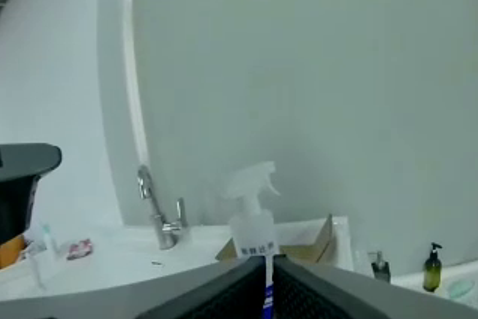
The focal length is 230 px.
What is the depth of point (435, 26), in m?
0.599
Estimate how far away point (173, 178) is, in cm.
86.6
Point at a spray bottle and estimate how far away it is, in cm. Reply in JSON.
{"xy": [251, 226], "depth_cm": 28.6}
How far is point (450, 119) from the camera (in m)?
0.617
